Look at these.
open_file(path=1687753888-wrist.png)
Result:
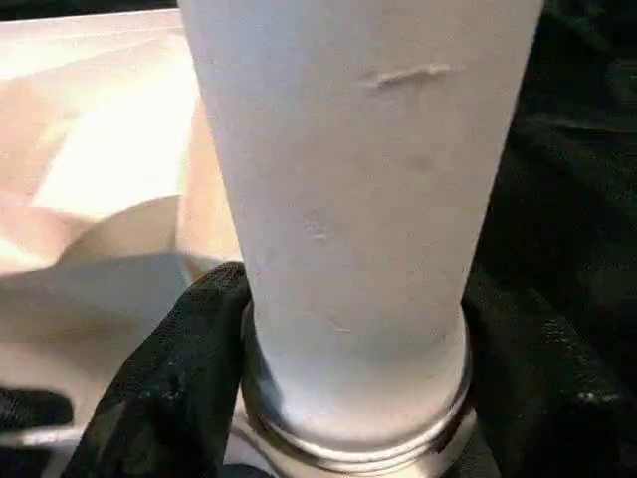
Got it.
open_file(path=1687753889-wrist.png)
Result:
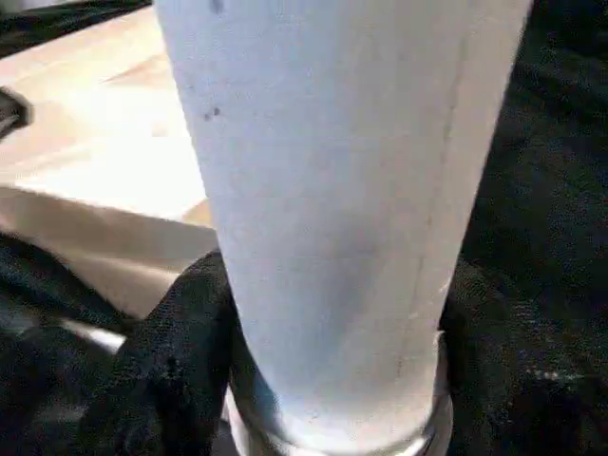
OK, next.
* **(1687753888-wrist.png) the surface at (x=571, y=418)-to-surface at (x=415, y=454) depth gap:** 0.024 metres
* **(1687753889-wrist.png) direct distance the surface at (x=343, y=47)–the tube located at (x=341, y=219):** 0.022 metres
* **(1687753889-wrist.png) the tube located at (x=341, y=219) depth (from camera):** 0.053 metres
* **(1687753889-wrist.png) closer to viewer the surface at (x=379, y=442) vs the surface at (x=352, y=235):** the surface at (x=352, y=235)
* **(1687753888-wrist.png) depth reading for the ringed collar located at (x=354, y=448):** 0.080 metres
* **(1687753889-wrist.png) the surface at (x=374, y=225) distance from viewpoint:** 0.054 metres
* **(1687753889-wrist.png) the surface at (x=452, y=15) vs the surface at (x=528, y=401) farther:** the surface at (x=528, y=401)
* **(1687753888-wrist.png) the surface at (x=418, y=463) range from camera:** 0.082 metres
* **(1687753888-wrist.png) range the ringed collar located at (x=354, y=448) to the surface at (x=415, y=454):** 0.013 metres
